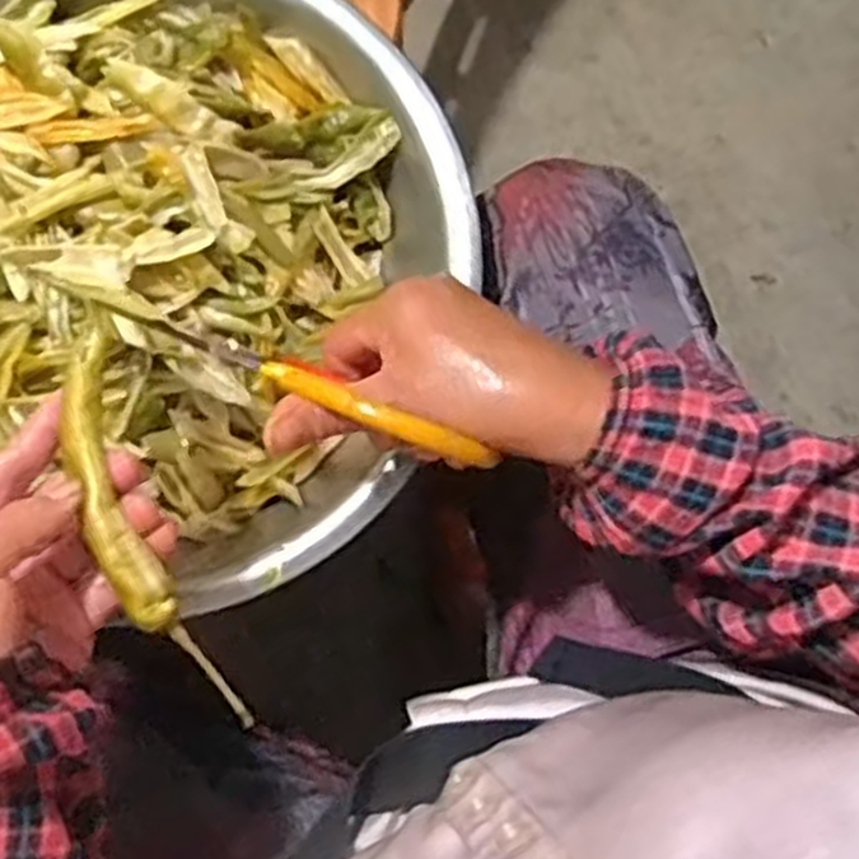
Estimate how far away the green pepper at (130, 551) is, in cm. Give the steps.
Edges: (92, 324), (247, 727)
Real size ≈ 17.0 cm
Size in the image = sqrt((247 - 92)^2 + (727 - 324)^2) = 432 px
Focal length ≈ 1010 px
Distance from the camera = focal length * real size / size in the image = 1010 * 17.0 / 432 = 39.7 cm
